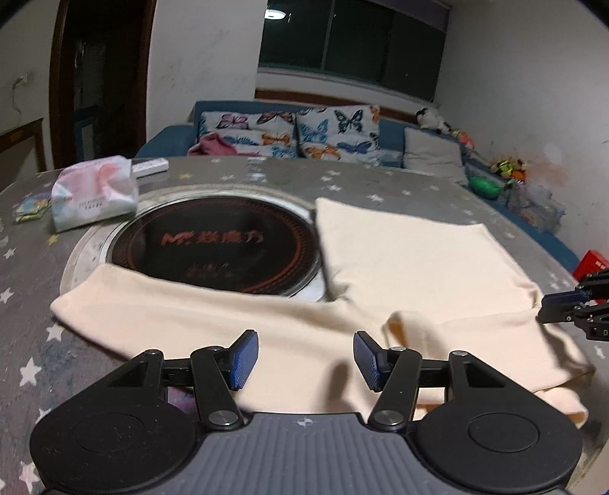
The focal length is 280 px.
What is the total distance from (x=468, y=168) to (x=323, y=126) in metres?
1.366

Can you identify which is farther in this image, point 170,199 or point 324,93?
point 324,93

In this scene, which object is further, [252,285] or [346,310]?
[252,285]

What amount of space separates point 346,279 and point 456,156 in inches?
92.78

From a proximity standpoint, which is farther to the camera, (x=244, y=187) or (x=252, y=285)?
(x=244, y=187)

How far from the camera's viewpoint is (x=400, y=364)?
9.1cm

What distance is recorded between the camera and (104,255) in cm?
23.6

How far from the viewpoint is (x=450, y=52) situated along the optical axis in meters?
2.115

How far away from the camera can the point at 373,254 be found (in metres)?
0.291

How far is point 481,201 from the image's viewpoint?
0.579 m

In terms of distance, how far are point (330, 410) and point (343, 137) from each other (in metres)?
1.886

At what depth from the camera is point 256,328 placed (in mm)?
186

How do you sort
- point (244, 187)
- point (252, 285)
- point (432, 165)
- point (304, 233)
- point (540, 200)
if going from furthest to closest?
point (432, 165) > point (540, 200) > point (244, 187) > point (304, 233) > point (252, 285)

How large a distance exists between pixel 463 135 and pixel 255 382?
9.288ft

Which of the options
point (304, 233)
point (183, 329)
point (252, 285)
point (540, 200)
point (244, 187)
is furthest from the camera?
point (540, 200)

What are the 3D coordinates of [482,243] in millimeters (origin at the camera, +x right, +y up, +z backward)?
(260, 36, -361)

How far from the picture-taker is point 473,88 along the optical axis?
6.547 feet

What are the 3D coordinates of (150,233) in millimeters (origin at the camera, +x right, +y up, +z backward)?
(-175, 39, -281)

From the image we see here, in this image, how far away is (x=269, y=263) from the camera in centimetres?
26.7

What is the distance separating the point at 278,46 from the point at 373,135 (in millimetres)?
1305

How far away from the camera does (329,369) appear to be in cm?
16.8

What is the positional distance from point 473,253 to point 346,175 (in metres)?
0.289

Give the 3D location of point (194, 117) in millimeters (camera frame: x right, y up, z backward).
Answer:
(-719, 969, -1535)
